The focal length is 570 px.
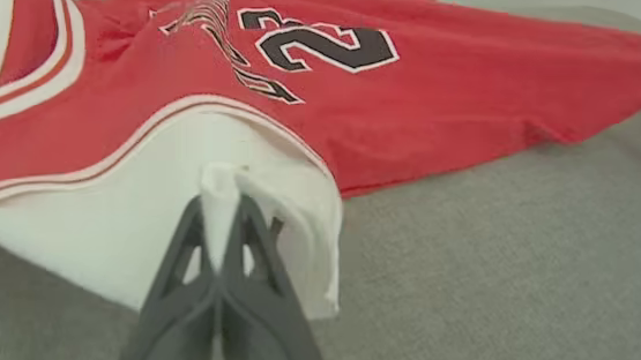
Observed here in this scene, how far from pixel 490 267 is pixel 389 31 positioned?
0.561 ft

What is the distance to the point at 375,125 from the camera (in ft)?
0.92

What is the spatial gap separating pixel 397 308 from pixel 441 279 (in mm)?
28

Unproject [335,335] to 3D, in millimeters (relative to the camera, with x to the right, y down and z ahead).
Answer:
(4, 52, 198)

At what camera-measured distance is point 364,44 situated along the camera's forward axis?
1.148ft

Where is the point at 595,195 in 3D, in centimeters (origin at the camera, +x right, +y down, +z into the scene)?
(13.9, 0.8, 32.3)

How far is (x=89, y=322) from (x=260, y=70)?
0.17 meters

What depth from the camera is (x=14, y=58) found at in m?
0.23

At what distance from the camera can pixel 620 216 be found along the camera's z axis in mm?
318

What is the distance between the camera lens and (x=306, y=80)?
12.09 inches

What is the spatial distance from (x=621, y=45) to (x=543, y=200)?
0.11 meters

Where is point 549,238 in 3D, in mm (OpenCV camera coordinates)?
(101, 26, 281)

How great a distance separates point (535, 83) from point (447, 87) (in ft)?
0.16

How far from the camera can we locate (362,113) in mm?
291

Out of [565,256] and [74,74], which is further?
[565,256]

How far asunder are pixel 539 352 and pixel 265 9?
0.25m

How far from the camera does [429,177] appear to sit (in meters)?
0.28

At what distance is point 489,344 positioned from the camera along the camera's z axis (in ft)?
0.73

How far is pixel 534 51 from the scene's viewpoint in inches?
13.34
